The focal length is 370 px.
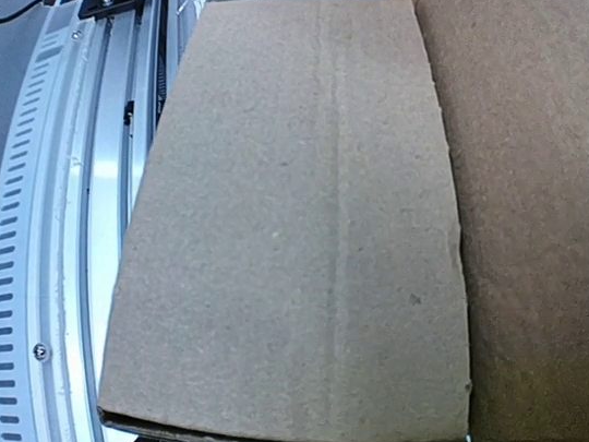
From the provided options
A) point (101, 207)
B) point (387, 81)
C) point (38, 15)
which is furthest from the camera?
point (38, 15)

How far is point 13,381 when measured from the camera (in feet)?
0.55

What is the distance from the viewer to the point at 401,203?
6.1cm

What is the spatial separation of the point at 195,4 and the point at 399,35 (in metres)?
0.29

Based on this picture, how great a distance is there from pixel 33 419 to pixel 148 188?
200mm

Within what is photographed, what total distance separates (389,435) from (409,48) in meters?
0.08

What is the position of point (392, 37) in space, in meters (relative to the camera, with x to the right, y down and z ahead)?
(0.023, -0.043, 0.078)

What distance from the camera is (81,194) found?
216 millimetres

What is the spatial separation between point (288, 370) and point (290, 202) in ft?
0.09

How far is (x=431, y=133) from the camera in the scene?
0.217 ft

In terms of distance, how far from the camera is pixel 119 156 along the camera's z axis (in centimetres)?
22.8

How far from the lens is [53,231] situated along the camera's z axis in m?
0.20

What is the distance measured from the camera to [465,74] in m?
0.07

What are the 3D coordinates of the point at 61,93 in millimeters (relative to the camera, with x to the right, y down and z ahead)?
(-189, -104, 250)

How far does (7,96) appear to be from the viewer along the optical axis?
0.828 ft

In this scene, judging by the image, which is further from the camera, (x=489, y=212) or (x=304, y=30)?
(x=304, y=30)

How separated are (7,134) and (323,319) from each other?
0.31m

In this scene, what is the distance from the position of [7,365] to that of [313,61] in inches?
9.41

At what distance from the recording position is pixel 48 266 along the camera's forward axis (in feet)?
0.64

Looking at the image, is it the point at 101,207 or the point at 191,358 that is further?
the point at 101,207

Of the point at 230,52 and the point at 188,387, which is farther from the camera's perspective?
the point at 230,52

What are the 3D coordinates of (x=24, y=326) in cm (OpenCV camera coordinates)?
(-16.5, 6.5, 18.0)

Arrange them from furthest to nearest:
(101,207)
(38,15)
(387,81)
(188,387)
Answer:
1. (38,15)
2. (101,207)
3. (387,81)
4. (188,387)
